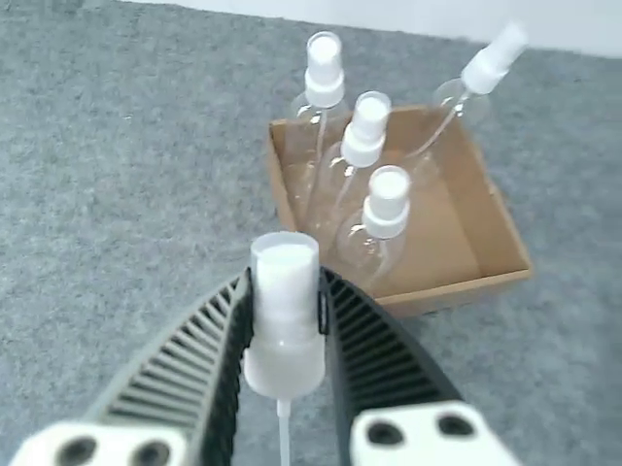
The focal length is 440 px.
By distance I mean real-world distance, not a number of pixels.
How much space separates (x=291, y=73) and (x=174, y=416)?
0.368m

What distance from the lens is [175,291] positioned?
0.302 meters

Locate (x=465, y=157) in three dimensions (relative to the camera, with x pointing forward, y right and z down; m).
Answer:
(0.350, 0.123, -0.063)

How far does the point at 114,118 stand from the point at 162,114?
0.127 feet

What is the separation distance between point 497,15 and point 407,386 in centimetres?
45.1

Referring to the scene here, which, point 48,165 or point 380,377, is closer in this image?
point 380,377

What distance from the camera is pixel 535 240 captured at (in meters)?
0.340

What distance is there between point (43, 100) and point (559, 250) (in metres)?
0.431

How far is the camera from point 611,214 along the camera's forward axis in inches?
13.97

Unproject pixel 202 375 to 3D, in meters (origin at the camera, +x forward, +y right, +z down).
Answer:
(0.092, -0.023, 0.029)

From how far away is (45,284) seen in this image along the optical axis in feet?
0.981

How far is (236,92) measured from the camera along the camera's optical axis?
0.386 m

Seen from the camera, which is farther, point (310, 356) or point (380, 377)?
point (310, 356)

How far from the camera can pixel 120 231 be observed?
0.319 meters

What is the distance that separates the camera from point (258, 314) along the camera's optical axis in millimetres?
130

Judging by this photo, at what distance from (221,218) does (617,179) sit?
0.330m

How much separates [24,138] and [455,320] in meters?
0.357

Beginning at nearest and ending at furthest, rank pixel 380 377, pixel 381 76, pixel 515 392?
1. pixel 380 377
2. pixel 515 392
3. pixel 381 76

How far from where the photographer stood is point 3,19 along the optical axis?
1.308ft

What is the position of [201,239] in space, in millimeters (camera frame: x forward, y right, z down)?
(319, -79, 2)

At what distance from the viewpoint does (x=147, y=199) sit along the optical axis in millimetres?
331

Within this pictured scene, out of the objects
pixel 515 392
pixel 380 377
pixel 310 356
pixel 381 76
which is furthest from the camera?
pixel 381 76
